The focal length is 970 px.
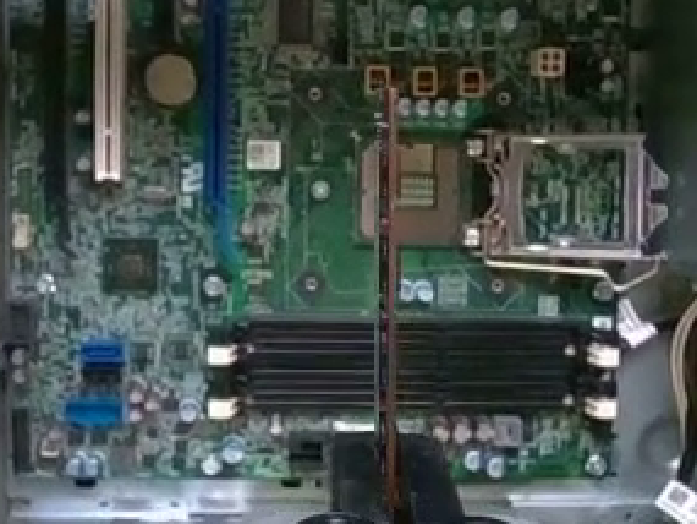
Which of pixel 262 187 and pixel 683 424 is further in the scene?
pixel 683 424

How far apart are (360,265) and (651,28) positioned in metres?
0.149

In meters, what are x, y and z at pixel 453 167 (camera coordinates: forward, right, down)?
(0.382, 0.041, -0.038)

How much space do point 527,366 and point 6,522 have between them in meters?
0.219

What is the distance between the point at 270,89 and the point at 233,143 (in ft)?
0.084

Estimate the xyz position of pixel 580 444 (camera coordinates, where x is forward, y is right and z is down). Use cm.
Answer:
(40.5, 9.5, 7.4)

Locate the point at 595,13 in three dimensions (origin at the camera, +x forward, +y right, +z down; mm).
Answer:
(379, 97, -98)

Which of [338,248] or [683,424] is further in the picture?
[683,424]

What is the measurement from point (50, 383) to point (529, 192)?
0.206 m

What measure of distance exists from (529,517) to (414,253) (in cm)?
12.3

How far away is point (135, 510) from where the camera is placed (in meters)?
0.405

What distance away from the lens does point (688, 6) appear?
0.348 metres

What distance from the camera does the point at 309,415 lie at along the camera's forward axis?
0.393 metres

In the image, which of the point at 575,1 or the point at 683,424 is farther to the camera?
the point at 683,424

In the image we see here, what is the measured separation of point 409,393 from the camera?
0.390 meters

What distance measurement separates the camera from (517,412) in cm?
39.8

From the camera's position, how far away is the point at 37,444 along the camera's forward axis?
15.28 inches

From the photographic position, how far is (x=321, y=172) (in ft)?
1.251

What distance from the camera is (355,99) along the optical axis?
0.378m

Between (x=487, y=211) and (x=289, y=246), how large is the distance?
0.079 metres

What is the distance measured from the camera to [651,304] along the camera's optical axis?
1.334 ft
